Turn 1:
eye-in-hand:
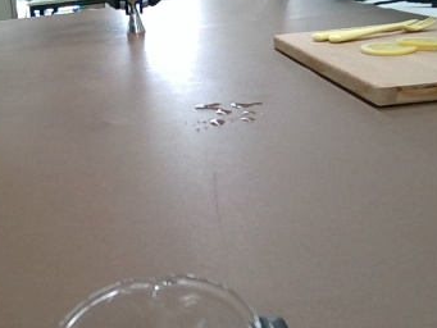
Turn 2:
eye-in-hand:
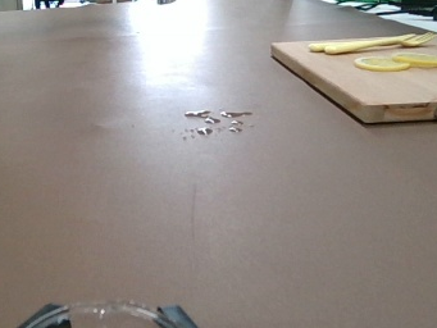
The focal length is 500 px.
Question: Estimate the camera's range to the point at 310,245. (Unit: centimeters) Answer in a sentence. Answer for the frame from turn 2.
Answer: Relative to the camera, the point at 310,245 sits at a depth of 27.2 cm.

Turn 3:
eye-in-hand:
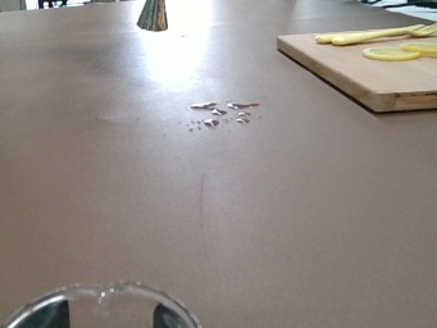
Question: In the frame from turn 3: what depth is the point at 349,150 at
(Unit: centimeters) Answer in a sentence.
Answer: Measured from the camera, the point at 349,150 is 36.5 cm away.

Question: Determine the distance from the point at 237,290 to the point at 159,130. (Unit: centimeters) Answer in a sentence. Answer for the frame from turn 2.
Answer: The distance separating the point at 237,290 and the point at 159,130 is roughly 23.3 cm.

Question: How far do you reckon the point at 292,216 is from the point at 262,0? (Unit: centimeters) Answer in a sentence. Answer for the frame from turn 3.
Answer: The estimated distance from the point at 262,0 to the point at 292,216 is 121.7 cm.

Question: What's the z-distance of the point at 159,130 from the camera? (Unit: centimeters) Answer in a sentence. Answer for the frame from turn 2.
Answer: The distance from the camera to the point at 159,130 is 44.2 cm.

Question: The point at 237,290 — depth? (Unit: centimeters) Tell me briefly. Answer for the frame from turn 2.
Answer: The camera depth at the point at 237,290 is 23.6 cm.

